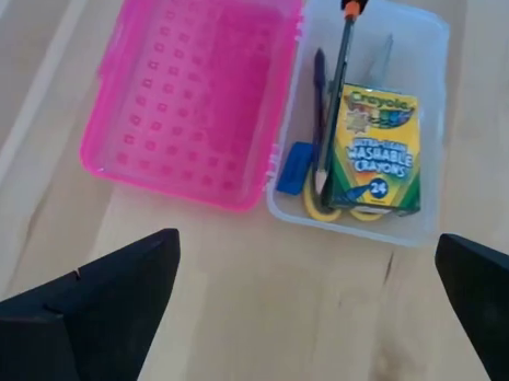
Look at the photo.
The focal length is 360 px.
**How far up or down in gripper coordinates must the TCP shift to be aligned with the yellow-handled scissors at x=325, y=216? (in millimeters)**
The gripper should go 67 mm down.

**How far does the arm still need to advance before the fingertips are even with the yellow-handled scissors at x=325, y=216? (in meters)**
0.173 m in the pointing direction.

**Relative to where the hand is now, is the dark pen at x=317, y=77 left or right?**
Should be right.

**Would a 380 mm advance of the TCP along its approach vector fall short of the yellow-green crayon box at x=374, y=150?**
no

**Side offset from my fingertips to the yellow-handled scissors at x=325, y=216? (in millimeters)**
About 30 mm to the right.

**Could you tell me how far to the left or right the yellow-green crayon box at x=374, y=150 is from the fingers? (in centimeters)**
Best guess: 6.7 cm to the right.

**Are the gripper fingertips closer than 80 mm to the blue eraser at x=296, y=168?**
no

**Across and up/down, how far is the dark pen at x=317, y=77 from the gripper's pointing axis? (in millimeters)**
In the end effector's frame, pointing the fingers straight at the dark pen at x=317, y=77 calls for a shift of 27 mm to the right and 40 mm up.

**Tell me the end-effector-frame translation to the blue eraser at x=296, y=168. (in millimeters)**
Move 5 mm to the right, 31 mm down and 191 mm forward.

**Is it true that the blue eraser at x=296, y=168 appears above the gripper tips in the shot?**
Yes.

